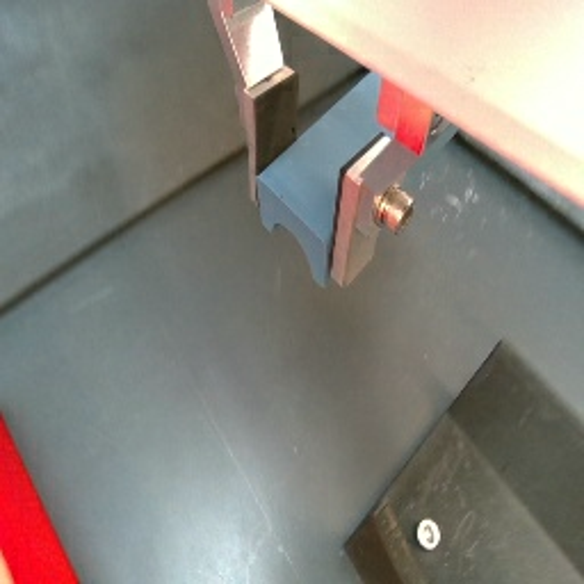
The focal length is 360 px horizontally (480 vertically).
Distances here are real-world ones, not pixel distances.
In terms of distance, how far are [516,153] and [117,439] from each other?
8.04 inches

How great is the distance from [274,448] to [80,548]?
10.1 centimetres

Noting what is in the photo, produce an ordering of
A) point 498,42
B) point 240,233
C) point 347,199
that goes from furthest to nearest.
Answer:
1. point 240,233
2. point 347,199
3. point 498,42

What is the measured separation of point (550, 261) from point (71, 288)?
1.063 feet

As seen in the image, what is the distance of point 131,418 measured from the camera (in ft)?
0.656

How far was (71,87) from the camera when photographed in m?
0.228

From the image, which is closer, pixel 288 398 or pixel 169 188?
pixel 288 398

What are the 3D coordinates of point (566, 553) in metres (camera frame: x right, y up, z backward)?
(0.128, -0.089, -0.162)

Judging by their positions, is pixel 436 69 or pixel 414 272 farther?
pixel 414 272

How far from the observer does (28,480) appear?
18.3cm

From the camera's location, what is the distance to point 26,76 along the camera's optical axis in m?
0.217

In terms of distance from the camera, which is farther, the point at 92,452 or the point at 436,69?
the point at 92,452

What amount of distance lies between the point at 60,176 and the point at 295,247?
0.158 meters

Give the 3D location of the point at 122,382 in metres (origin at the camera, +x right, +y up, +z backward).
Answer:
(-0.096, -0.039, -0.209)

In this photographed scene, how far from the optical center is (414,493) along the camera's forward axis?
175 mm

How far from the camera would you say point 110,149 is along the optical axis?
242 mm

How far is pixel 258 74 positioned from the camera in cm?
13.7

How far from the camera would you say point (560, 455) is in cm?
16.2

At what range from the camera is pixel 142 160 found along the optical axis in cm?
25.1

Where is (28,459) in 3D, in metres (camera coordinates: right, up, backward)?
(-0.139, -0.067, -0.191)

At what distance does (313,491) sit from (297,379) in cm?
4.7

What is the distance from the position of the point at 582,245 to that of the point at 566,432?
0.135 metres

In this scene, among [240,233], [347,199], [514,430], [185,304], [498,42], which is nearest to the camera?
[498,42]
